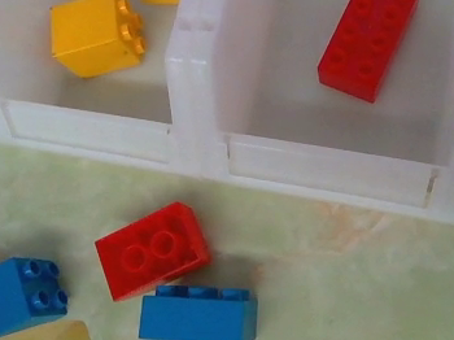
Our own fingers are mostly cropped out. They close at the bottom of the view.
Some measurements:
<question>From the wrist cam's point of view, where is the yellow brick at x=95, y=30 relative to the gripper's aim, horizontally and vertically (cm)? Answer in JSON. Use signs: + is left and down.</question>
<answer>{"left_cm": 10.1, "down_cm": -1.2}</answer>
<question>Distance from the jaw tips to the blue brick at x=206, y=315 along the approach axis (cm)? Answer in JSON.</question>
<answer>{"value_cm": 10.3}</answer>
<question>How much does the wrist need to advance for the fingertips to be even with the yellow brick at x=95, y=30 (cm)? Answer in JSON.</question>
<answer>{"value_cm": 20.3}</answer>
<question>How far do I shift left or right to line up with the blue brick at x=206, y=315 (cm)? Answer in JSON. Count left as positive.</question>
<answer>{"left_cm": 3.4}</answer>
